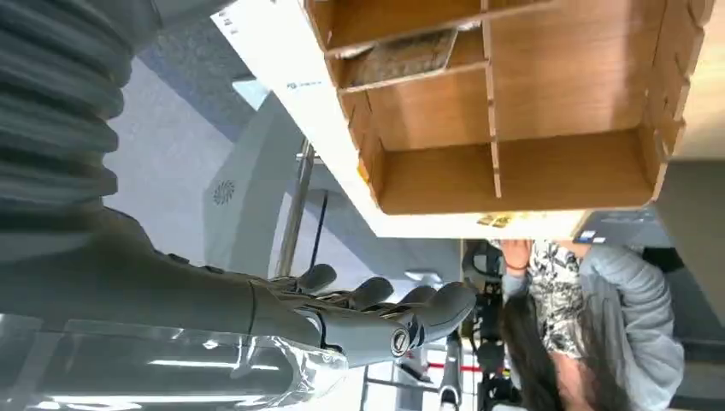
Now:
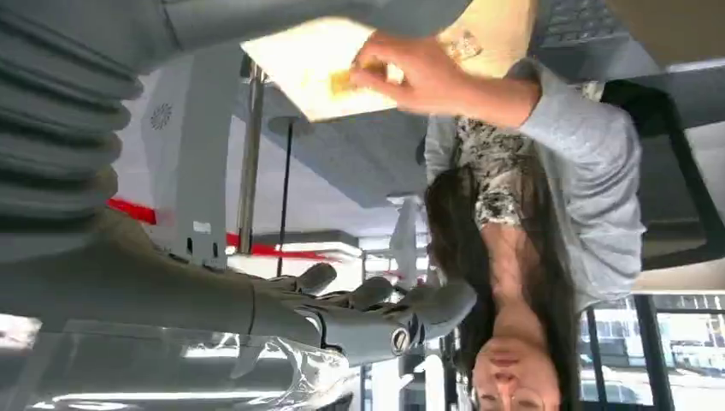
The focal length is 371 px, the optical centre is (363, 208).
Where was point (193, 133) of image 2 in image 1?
[251, 211]
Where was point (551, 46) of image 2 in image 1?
[609, 222]
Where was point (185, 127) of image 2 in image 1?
[245, 205]
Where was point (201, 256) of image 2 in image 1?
hidden
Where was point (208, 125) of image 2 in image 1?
[264, 204]
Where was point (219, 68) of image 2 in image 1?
[281, 153]
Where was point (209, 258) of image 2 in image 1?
hidden
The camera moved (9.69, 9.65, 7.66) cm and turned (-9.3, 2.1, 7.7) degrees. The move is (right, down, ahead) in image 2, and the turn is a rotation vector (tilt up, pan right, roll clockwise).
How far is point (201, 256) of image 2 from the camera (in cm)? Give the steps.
Same point in image 1: hidden, so can't triangulate
Estimated depth ≈ 110.2 cm
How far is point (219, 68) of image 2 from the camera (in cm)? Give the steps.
Same point in image 1: (281, 153)
Lens distortion: small
Corrected for the turn = (281, 153) rotated by (9.3, -2.1, -7.7) degrees = (252, 102)
Disparity in y = 102 − 68 = 34 px
Pixels from centre = 102 − 208 = -106 px
Depth = (focal length × move down − pixels from centre × move ahead) / disparity = (371 × 9.65 − (-106) × 7.66) / 34 = (3580.15 − (-811.96)) / 34 = 4392.11 / 34 = 129.2 cm
